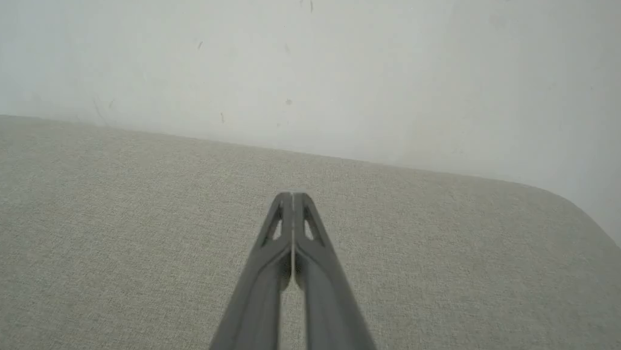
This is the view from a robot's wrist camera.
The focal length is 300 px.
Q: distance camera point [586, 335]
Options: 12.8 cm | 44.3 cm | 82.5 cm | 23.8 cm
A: 23.8 cm
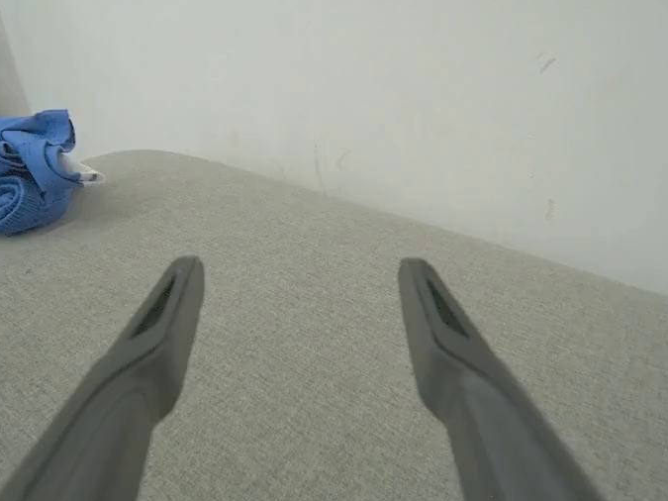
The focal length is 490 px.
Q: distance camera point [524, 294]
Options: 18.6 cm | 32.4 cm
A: 32.4 cm
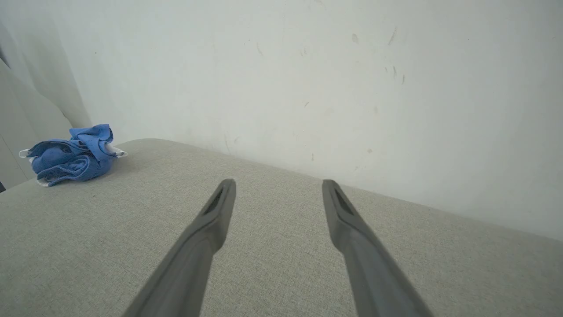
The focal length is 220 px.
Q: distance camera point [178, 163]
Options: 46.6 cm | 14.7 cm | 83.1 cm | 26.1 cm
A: 46.6 cm
